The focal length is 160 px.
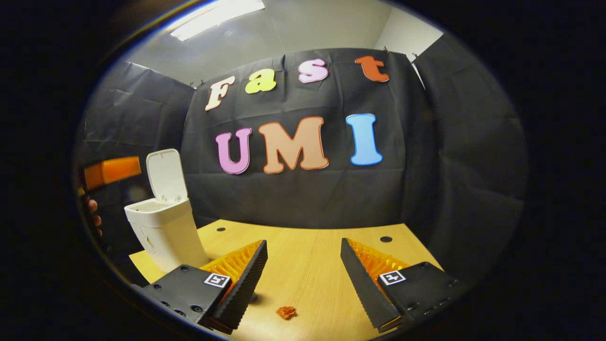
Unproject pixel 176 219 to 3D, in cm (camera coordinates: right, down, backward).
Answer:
(-32.0, 10.0, -30.5)

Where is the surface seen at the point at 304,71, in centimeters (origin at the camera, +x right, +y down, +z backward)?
(3.7, -80.6, -73.2)

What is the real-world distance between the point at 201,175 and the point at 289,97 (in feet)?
2.841

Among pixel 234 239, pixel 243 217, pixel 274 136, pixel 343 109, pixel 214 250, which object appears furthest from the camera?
pixel 243 217

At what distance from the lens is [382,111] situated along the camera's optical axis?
648mm

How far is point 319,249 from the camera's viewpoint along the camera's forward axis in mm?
543

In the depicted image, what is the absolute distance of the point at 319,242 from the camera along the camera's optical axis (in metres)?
0.595

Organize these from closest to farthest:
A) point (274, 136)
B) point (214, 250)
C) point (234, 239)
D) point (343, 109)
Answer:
point (214, 250), point (234, 239), point (343, 109), point (274, 136)

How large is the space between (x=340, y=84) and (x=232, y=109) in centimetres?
72.9

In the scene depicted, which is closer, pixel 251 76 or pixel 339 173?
pixel 339 173

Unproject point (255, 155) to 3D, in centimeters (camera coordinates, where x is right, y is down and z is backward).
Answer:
(-24.7, -19.6, -86.4)

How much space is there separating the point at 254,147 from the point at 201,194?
0.601 meters

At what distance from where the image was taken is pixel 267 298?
292 mm

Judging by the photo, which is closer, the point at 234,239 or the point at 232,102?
the point at 234,239

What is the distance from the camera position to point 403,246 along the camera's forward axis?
458 mm

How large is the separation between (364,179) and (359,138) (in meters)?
0.233

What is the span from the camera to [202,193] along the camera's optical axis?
100.8cm

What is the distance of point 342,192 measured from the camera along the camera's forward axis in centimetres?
75.4

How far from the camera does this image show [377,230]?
63.7 cm

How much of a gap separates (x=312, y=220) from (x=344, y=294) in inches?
21.07

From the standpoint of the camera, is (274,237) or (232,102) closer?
(274,237)

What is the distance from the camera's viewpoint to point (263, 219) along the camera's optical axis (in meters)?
0.892

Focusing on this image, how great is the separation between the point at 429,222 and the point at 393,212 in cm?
30.0
